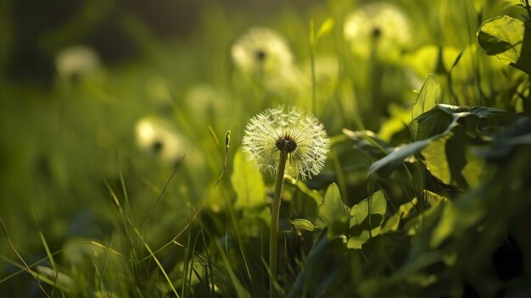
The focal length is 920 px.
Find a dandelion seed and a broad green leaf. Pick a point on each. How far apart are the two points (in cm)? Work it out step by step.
Dandelion seed: at (287, 140), depth ≈ 48.7 cm
Broad green leaf: at (396, 158), depth ≈ 44.6 cm
Offset across the image ≈ 5.3 cm
Depth offset = 48.7 − 44.6 = 4.1 cm
Distance = √(offset across the image² + depth offset²) = √(5.3² + 4.1²) = 6.7 cm
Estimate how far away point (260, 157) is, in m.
0.50
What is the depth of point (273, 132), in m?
0.50
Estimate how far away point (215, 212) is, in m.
0.62
